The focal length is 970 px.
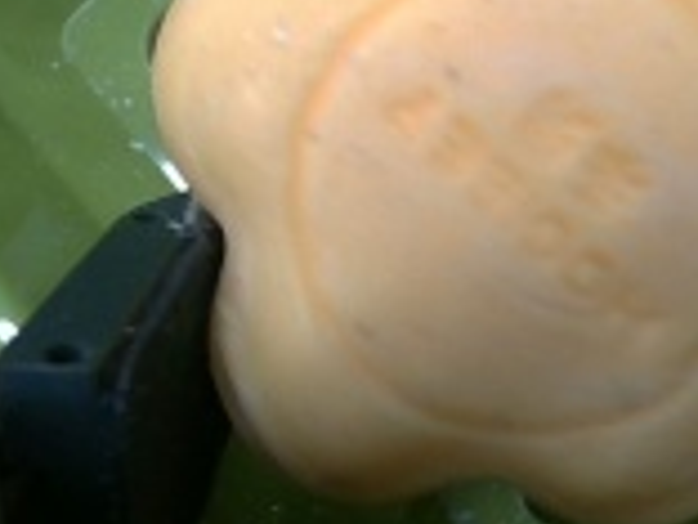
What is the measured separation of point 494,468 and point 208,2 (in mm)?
38

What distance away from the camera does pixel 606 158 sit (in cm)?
6.1

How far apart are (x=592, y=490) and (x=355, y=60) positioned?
0.033 meters

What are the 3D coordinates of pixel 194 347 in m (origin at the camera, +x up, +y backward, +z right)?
(-0.006, -0.075, -0.011)

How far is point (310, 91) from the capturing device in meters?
0.064

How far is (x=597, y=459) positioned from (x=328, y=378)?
19 mm

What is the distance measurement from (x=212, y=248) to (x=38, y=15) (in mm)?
53

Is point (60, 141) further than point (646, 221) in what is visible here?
Yes

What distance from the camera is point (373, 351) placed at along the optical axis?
65 mm

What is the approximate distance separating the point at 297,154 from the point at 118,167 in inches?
2.19

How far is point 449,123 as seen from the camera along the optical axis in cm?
6.2

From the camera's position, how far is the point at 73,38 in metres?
0.116

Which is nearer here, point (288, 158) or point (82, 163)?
point (288, 158)

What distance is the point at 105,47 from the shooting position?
0.116 m

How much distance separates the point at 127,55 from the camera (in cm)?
11.6

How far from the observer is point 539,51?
0.061 meters

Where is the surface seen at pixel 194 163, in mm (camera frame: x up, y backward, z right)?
(7, -71, -11)

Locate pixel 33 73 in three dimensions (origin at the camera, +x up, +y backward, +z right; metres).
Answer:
(0.022, -0.114, -0.036)

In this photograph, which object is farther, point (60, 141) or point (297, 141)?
point (60, 141)

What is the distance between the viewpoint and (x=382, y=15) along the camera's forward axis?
6.3 centimetres
